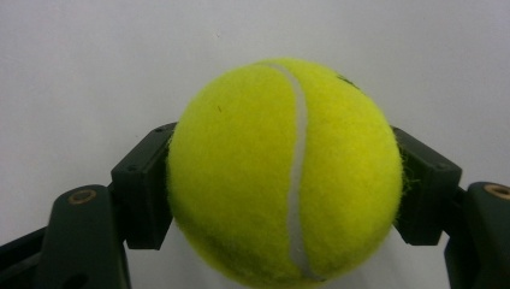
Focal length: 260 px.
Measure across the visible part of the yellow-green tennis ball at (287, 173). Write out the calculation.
Physical span ~ 6.2 cm
Endpoints: (170, 173), (401, 173)
Apparent span = 401 - 170 = 231 px
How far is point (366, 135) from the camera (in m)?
0.064
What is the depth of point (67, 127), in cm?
12.7
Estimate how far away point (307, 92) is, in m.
0.063
